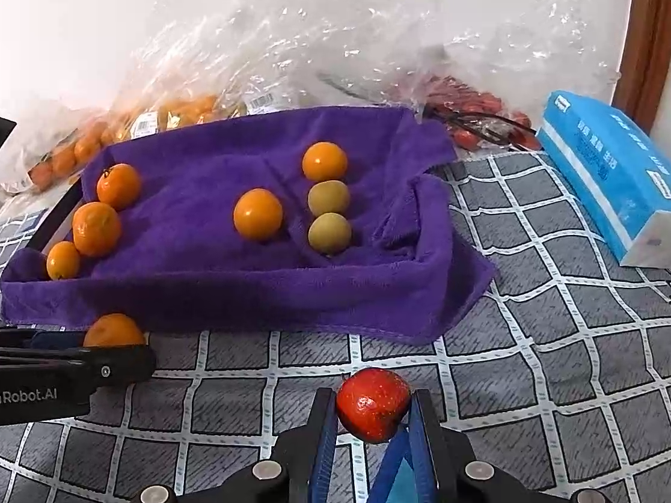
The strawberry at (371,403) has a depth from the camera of 10.5 cm.
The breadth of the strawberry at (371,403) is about 2.1 cm.
